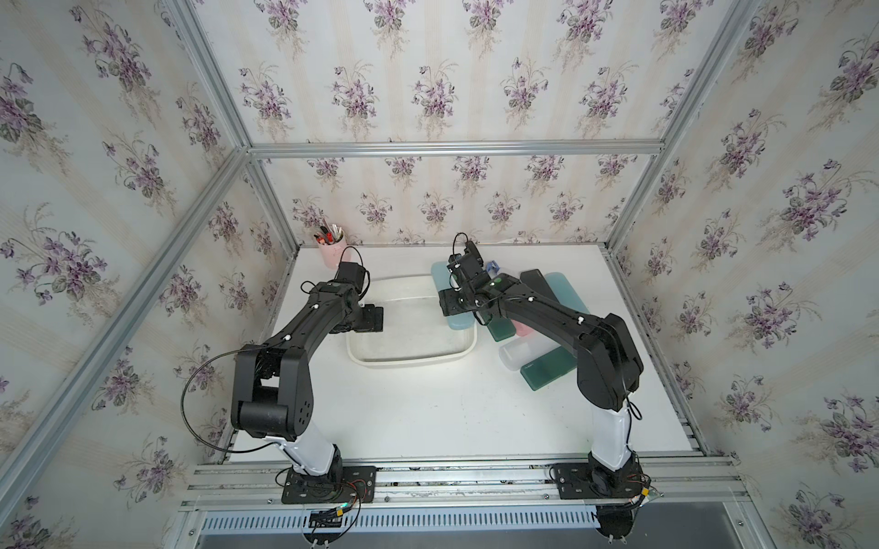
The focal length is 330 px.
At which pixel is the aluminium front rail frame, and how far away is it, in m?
(509, 494), 0.739 m
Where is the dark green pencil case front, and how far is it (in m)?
(539, 373), 0.909 m
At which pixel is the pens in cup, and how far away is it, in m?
(324, 236), 1.096 m
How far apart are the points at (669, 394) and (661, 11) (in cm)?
93.9
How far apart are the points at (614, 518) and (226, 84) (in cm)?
135.2
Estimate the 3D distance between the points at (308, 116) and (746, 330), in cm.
119.9
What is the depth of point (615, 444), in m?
0.594
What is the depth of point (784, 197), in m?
0.669
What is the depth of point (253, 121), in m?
0.905
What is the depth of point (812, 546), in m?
0.617
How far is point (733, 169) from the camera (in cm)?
78.2
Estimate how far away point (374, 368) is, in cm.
93.0
